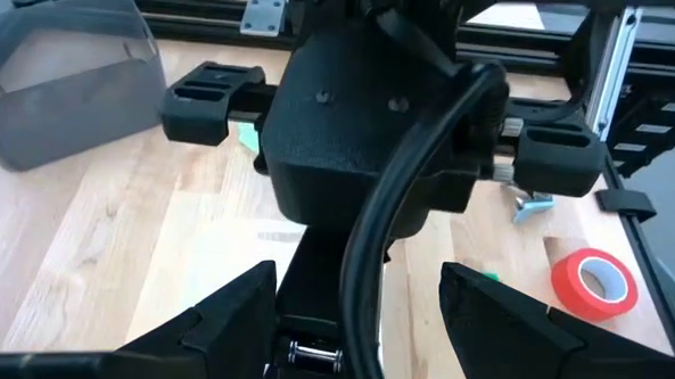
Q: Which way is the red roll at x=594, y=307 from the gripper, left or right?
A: Right.
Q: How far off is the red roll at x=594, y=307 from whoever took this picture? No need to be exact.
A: 31 cm.
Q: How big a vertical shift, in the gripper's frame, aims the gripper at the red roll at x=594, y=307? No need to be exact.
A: 13 cm down.
